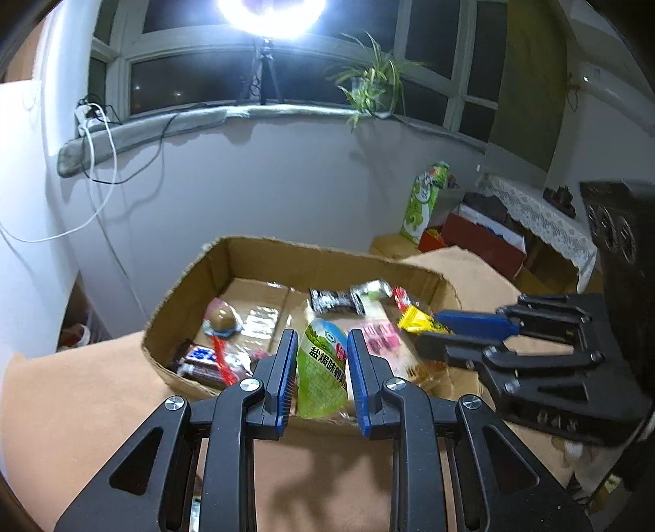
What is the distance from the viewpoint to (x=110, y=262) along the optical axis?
48.4 cm

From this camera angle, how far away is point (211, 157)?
0.490 metres

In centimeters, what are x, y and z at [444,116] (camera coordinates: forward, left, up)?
(162.1, -100.9, 128.7)

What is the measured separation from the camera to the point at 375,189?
781mm

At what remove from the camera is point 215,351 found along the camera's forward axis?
0.159 m

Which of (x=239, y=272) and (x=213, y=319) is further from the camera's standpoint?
(x=239, y=272)

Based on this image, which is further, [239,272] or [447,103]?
[447,103]

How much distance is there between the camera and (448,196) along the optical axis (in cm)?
80.5

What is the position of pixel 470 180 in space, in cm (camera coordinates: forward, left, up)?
(100.0, -70.4, 43.9)

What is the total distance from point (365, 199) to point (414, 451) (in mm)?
799

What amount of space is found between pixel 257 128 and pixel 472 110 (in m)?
2.002

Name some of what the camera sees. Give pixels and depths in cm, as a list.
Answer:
- green jelly cup (321, 370): 9.9 cm

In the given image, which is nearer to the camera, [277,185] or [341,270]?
[341,270]

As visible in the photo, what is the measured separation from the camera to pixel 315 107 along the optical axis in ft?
1.788

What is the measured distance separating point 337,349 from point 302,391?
0.024m

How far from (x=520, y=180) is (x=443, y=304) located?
4.134 ft

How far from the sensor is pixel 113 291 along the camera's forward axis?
52.5 centimetres

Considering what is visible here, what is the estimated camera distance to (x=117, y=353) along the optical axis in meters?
0.188
